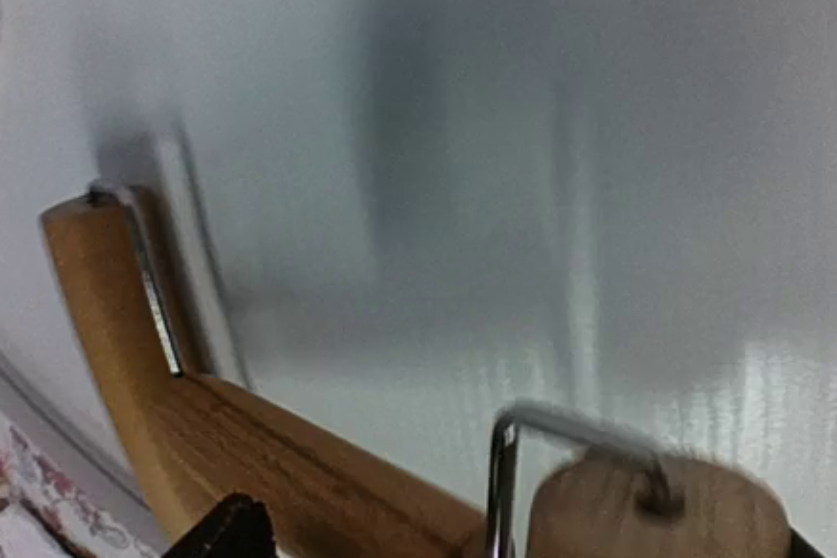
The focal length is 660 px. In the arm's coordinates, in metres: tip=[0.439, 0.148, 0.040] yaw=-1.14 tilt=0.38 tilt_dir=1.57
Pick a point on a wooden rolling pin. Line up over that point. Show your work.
Wooden rolling pin: at (177, 428)
Going straight down, the gripper lands at: (573, 387)
Gap right in the image ≈ -0.084 m
Gap up in the image ≈ -0.015 m
Image right, in the arm's axes = (cos(yaw), sin(yaw)) = (cos(-1.14), sin(-1.14)) = (0.418, -0.909)
Image up, in the arm's axes = (-sin(yaw), cos(yaw)) = (0.909, 0.418)
Move = gap right × image right + gap up × image up = -0.084 × (0.418, -0.909) + (-0.015) × (0.909, 0.418) = (-0.049, 0.070) m
Target = tip + move = (0.439, 0.148) + (-0.049, 0.070) = (0.390, 0.218) m
Length of the move = √((-0.049)² + 0.070²) = 0.085 m
Lined up before moving (within 0.02 m)? 0.085 ≥ 0.02, so no
